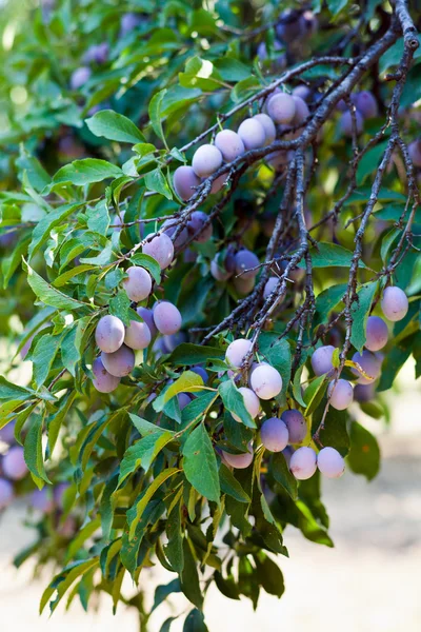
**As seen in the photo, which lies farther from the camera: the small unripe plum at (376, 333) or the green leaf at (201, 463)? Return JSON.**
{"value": "small unripe plum"}

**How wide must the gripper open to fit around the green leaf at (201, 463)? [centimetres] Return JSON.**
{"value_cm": 2.9}

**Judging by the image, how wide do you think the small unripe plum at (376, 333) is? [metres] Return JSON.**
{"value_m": 0.023}

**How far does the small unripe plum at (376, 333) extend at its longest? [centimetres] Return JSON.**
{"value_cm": 3.4}

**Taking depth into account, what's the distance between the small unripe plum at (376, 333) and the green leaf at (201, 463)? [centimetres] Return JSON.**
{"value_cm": 26.6}

